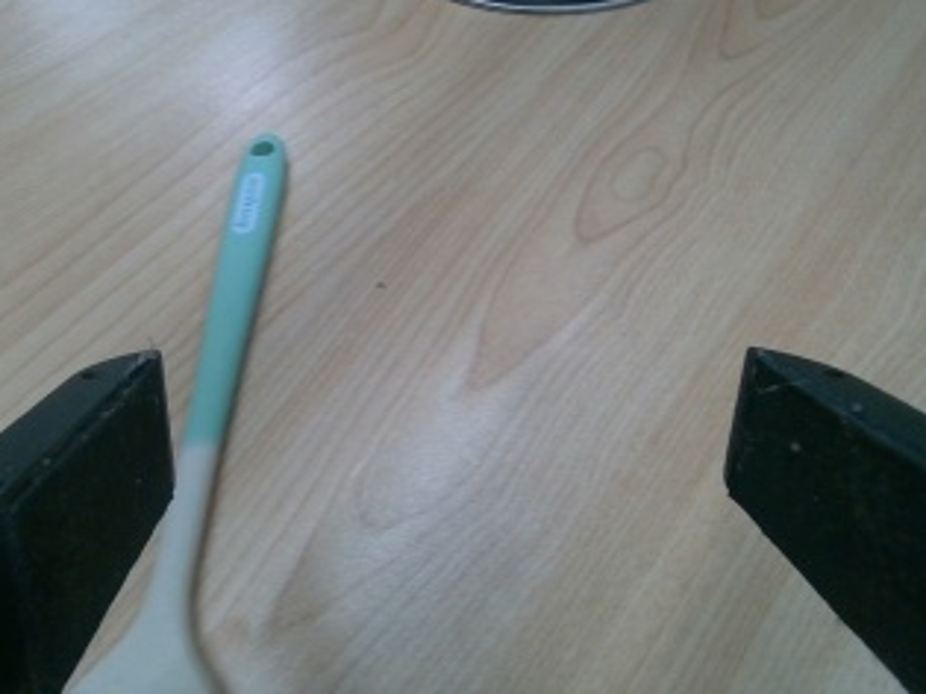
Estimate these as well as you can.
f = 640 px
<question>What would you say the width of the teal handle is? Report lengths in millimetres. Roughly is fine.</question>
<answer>about 13 mm</answer>
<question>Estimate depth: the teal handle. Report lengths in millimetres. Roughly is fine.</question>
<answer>about 194 mm</answer>
